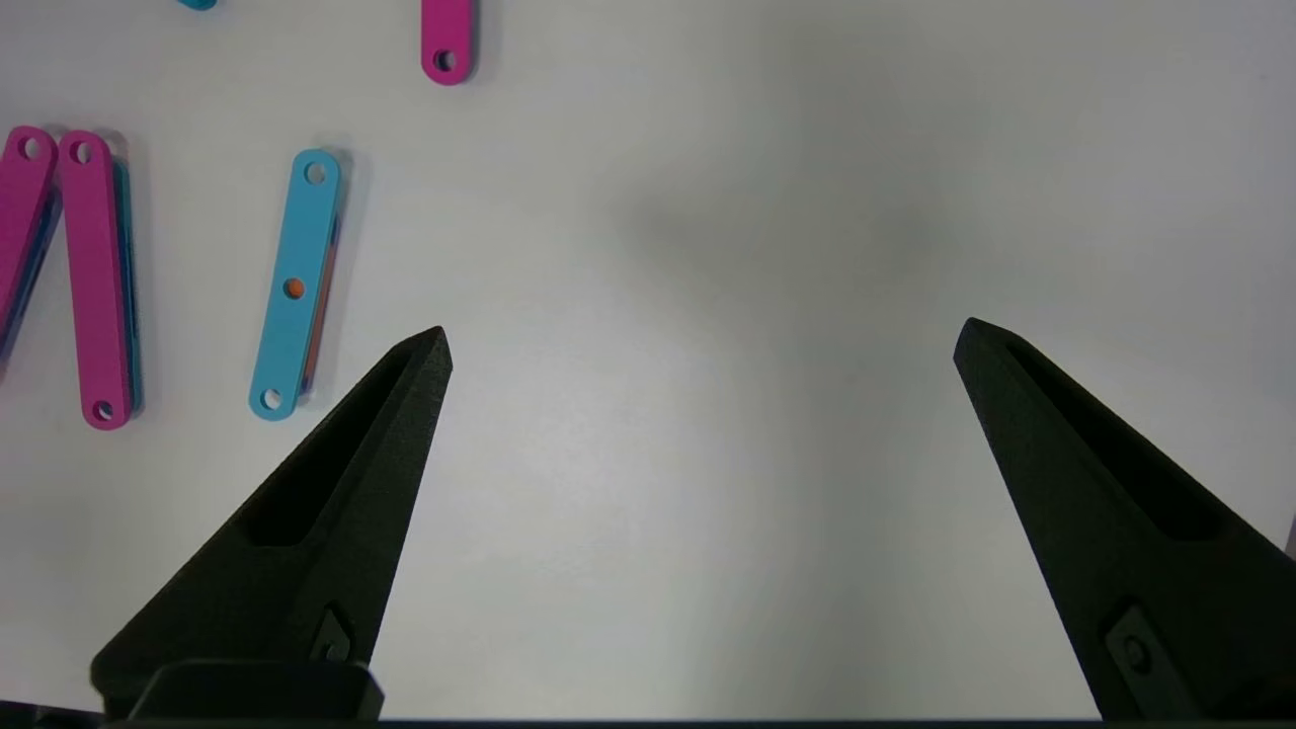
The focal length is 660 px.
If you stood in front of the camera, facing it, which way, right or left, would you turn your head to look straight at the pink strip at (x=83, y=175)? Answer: right
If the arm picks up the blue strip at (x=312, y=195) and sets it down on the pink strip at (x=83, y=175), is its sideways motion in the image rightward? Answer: no
